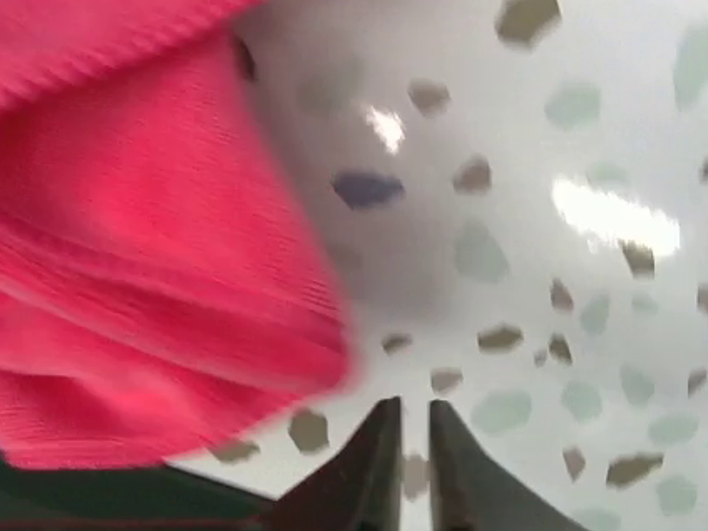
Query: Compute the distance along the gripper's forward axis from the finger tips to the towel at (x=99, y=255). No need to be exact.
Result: 27 millimeters
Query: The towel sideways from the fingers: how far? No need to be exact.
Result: 71 millimeters to the left
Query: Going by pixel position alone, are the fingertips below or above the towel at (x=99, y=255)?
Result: below
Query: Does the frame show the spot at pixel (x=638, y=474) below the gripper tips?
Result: yes
